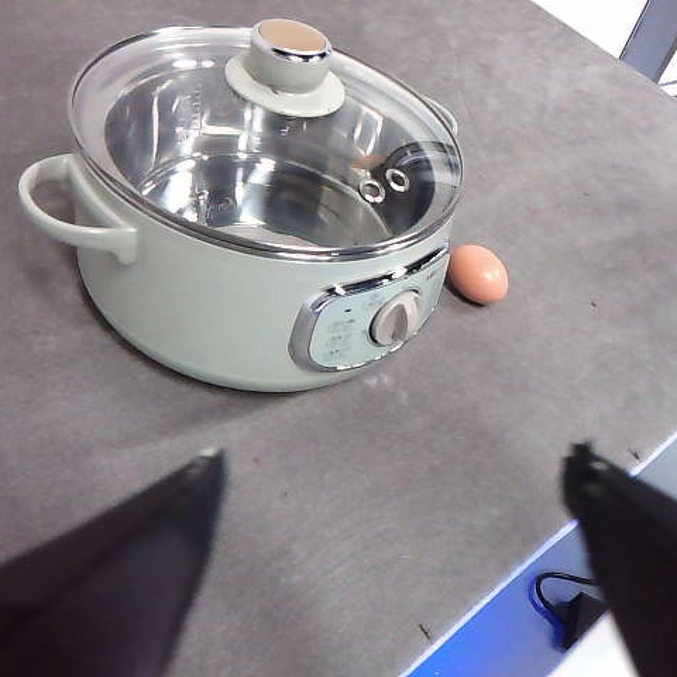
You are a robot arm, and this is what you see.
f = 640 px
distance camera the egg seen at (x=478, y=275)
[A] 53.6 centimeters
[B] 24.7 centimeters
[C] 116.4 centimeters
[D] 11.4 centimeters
A
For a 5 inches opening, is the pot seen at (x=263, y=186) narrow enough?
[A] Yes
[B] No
B
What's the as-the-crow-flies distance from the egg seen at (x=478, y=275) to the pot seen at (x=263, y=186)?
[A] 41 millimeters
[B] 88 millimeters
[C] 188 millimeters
C
